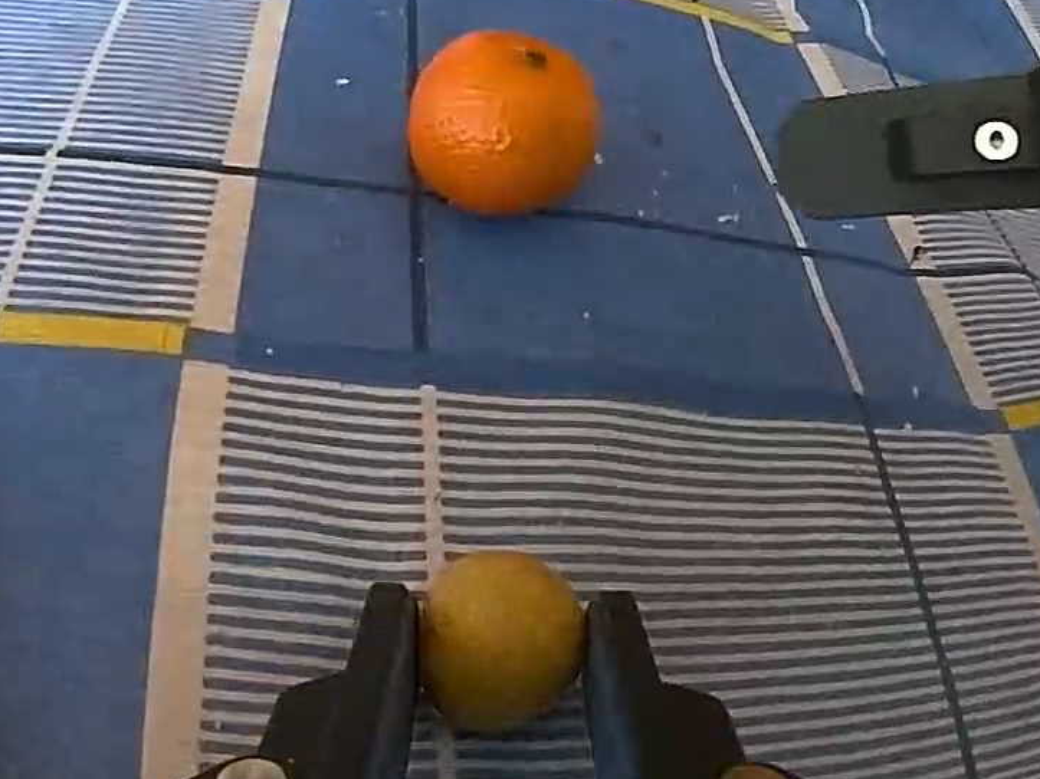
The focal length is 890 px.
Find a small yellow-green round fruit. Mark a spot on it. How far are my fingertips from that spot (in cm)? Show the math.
Where the fingertips would meet: at (494, 615), depth ≈ 13.1 cm
Small yellow-green round fruit: at (504, 637), depth ≈ 10.9 cm
Forward = object depth - fingertip depth = 10.9 - 13.1 = -2.2 cm
Right of the fingertips ≈ 0.1 cm
Down from the fingertips ≈ -0.3 cm
Distance = √(forward² + right² + down²) = √((-2.2)² + 0.1² + (-0.3)²) = 2.2 cm
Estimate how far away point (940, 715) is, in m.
0.138
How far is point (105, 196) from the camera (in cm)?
16.1
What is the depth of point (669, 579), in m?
0.143
